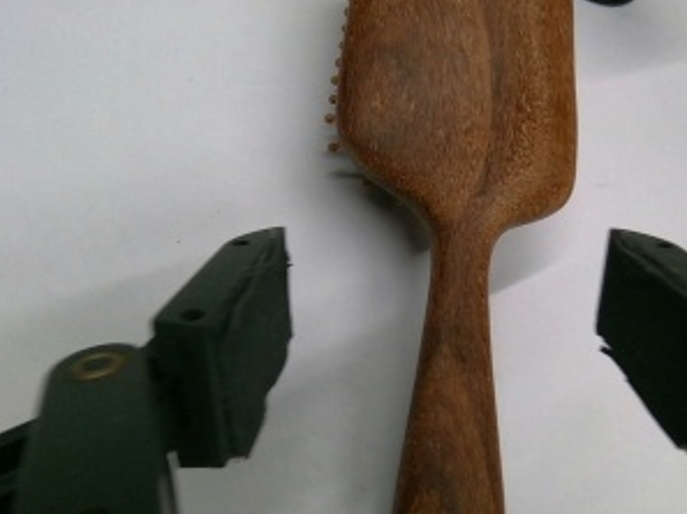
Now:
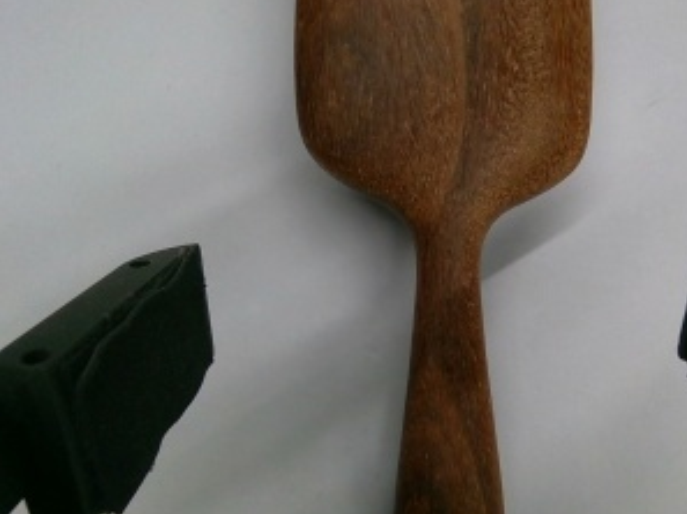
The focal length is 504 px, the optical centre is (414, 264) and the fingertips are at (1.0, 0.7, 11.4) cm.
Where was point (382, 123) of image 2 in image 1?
[420, 127]
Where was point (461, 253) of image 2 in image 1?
[478, 252]
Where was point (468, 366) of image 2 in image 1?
[479, 358]
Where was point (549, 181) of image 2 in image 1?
[547, 208]
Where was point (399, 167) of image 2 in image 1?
[430, 167]
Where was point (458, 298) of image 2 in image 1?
[474, 292]
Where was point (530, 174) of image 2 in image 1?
[535, 197]
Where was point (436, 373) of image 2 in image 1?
[450, 362]
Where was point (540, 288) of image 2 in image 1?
[521, 317]
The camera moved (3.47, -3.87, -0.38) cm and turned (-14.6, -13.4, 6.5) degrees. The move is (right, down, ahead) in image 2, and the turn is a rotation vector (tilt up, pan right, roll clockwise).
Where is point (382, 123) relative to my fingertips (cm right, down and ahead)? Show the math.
In image 1: (420, 127)
Lens distortion: small
With the camera's turn undone = (420, 127) rotated by (14.6, 13.4, -6.5) degrees = (522, -39)
Disparity in y = -39 - 123 = -162 px
Pixels from centre = -39 - 264 = -303 px
Depth = (focal length * move down - pixels from centre * move ahead) / disparity = (504 * (-3.87) - (-303) * (-0.38)) / (-162) = (-1950.48 - 115.14) / (-162) = -2065.62 / (-162) = 12.8 cm
Right of the camera = (x - centre x) * depth / focal length = (382 - 414) * 12.8 / 504 = -0.8 cm
Down from the camera = (y - centre y) * depth / focal length = (123 - 264) * 12.8 / 504 = -3.6 cm
From the fingertips = (right, down, depth) - fingertips = (-0.8, -3.6, 12.8) - (1.0, 0.7, 11.4) = (-1.8, -4.3, 1.4) cm
Between the fingers? no
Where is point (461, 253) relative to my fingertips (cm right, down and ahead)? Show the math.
In image 1: (478, 252)
Lens distortion: small
With the camera's turn undone = (478, 252) rotated by (14.6, 13.4, -6.5) degrees = (600, 99)
Disparity in y = 99 - 253 = -154 px
Pixels from centre = 99 - 264 = -165 px
Depth = (focal length * move down - pixels from centre * move ahead) / disparity = (504 * (-3.87) - (-165) * (-0.38)) / (-154) = (-1950.48 - 62.7) / (-154) = -2013.18 / (-154) = 13.1 cm
Right of the camera = (x - centre x) * depth / focal length = (461 - 414) * 13.1 / 504 = 1.2 cm
Down from the camera = (y - centre y) * depth / focal length = (253 - 264) * 13.1 / 504 = -0.3 cm
From the fingertips = (right, down, depth) - fingertips = (1.2, -0.3, 13.1) - (1.0, 0.7, 11.4) = (0.2, -1.0, 1.7) cm
Between the fingers? no
